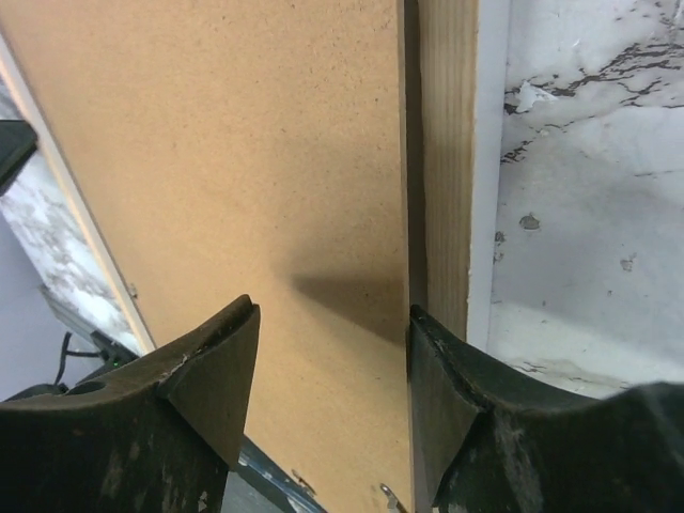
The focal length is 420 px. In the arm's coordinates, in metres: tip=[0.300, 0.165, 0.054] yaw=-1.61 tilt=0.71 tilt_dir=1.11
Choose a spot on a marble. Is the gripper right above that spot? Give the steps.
Marble: pixel (588, 291)
Where the gripper would land: (357, 291)
Gap right in the picture: about 0.071 m
Gap up in the picture: about 0.019 m
Picture right, in the arm's axes = (cos(yaw), sin(yaw)) = (cos(-1.61), sin(-1.61)) = (-0.039, -0.999)
Picture up, in the arm's axes = (-sin(yaw), cos(yaw)) = (0.999, -0.039)
Move = gap right * picture right + gap up * picture up = 0.071 * (-0.039, -0.999) + 0.019 * (0.999, -0.039) = (0.016, -0.072) m
Target = tip + move = (0.300, 0.165) + (0.016, -0.072) = (0.316, 0.093) m
Length of the move = sqrt(0.016^2 + (-0.072)^2) = 0.074 m
Lined up (within 0.02 m)? 0.074 >= 0.02, so no
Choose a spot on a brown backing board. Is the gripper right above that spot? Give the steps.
Brown backing board: pixel (227, 130)
Where the gripper would land: (357, 291)
Gap right in the picture: about -0.068 m
Gap up in the picture: about 0.048 m
Picture right, in the arm's axes = (cos(yaw), sin(yaw)) = (cos(-1.61), sin(-1.61)) = (-0.039, -0.999)
Picture up, in the arm's axes = (-sin(yaw), cos(yaw)) = (0.999, -0.039)
Move = gap right * picture right + gap up * picture up = -0.068 * (-0.039, -0.999) + 0.048 * (0.999, -0.039) = (0.051, 0.066) m
Target = tip + move = (0.300, 0.165) + (0.051, 0.066) = (0.351, 0.231) m
Length of the move = sqrt(0.051^2 + 0.066^2) = 0.083 m
Lined up (within 0.02 m)? 0.083 >= 0.02, so no
